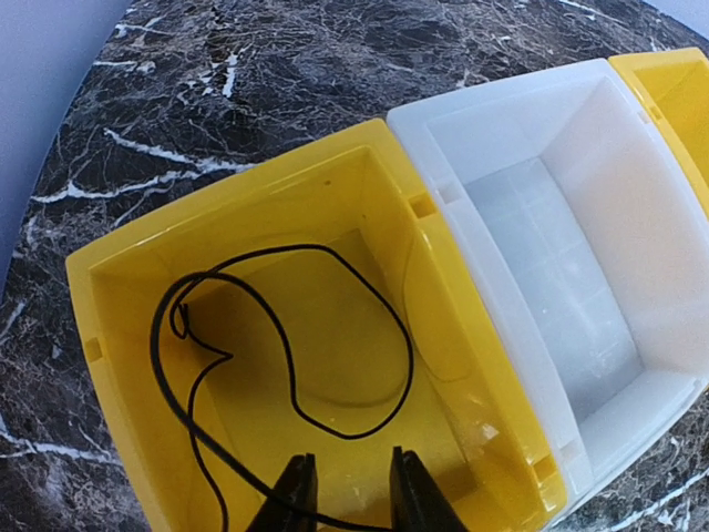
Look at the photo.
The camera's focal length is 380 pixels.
- In terms of distance to the camera, which is greater: the point at [627, 353] or the point at [423, 166]?
= point at [627, 353]
- In terms of distance to the camera, which is greater: the point at [589, 182] or the point at [543, 106]?
= point at [589, 182]
- Give the depth of the point at [627, 364] relative to the camera. Report lengths in cm. Round it. Number only.
= 17
